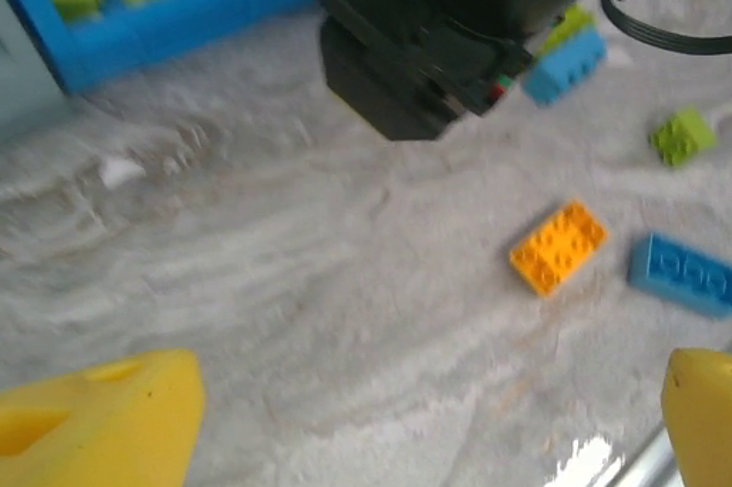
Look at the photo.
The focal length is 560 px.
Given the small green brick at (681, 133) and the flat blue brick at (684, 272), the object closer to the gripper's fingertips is the flat blue brick.
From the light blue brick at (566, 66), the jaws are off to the left as seen in the photo.
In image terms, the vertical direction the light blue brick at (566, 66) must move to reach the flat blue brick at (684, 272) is down.
